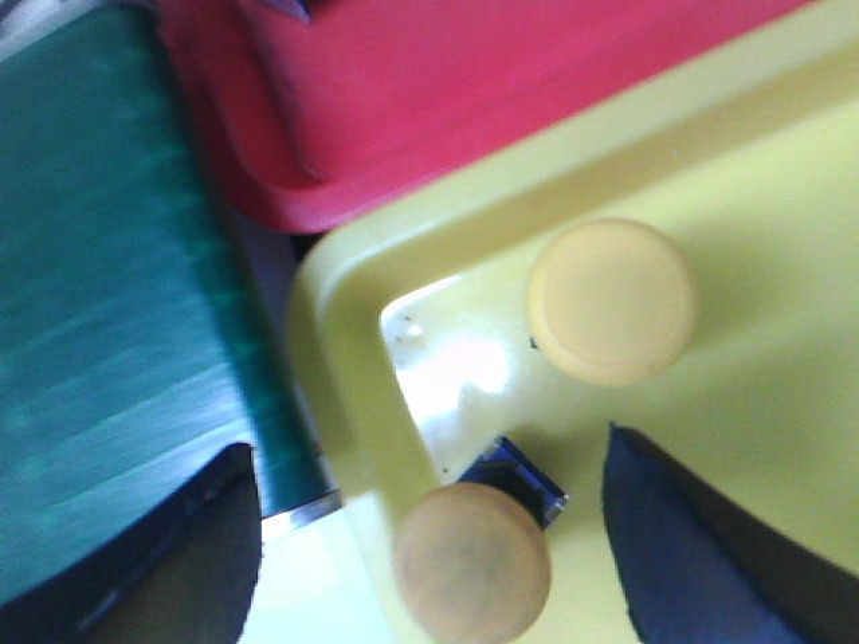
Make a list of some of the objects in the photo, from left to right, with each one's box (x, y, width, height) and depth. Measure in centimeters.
red plastic tray: [162, 0, 647, 232], 25.2 cm
yellow plastic tray: [289, 0, 570, 644], 24.0 cm
round wooden knob: [395, 483, 155, 161], 15.6 cm
round wooden knob: [527, 219, 170, 167], 15.1 cm

